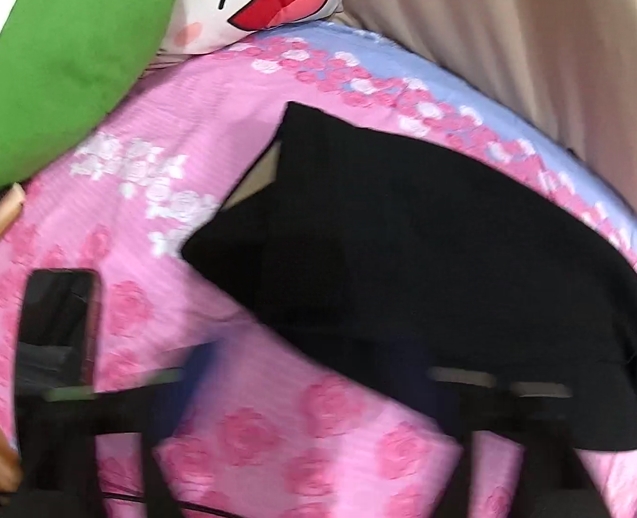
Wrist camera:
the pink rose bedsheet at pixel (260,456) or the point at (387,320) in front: the pink rose bedsheet at pixel (260,456)
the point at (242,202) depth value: 0.193 metres
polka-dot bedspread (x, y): no polka-dot bedspread in this image
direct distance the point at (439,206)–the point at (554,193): 0.253 metres
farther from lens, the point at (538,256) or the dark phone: the point at (538,256)
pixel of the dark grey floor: dark grey floor not found
